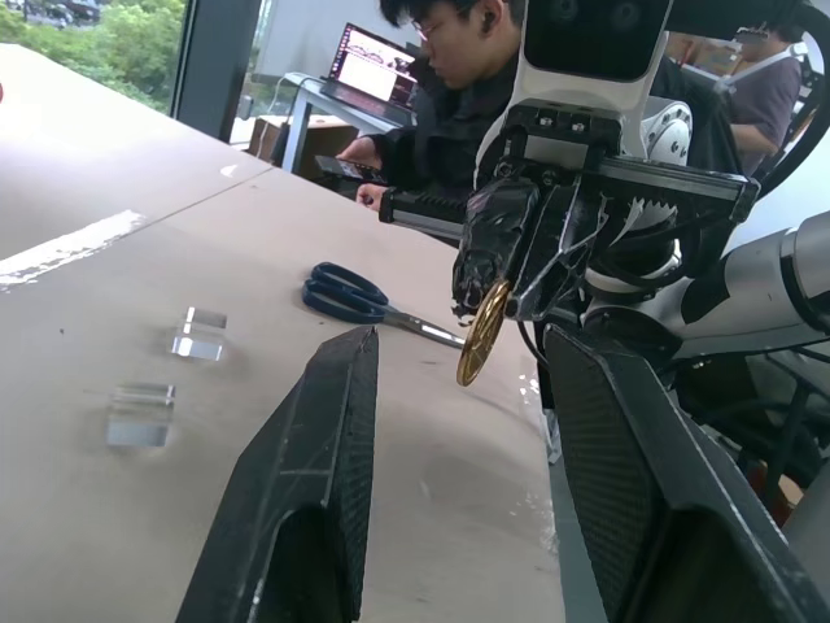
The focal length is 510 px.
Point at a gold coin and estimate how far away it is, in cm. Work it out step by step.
Pixel: (488, 321)
Endpoints: (461, 385), (505, 281)
Size in the image = √((505 - 461)² + (385 - 281)²) = 113 px
Actual size ≈ 2.9 cm
Distance from the camera = focal length × actual size / size in the image = 510 × 2.9 / 113 = 13.1 cm
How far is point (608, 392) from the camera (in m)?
0.071
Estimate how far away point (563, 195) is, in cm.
15.6
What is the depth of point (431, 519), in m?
0.294
